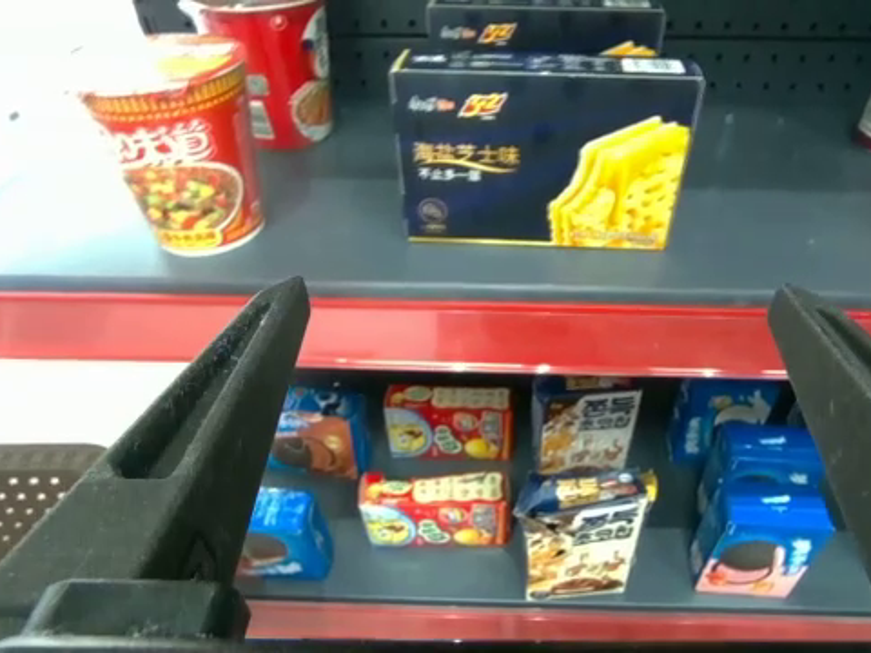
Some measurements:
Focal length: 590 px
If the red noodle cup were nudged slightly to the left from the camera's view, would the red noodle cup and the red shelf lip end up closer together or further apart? further apart
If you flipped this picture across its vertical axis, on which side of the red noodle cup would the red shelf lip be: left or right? left
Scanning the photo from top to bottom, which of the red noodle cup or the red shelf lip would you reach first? the red noodle cup
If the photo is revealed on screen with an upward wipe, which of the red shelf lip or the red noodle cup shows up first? the red shelf lip
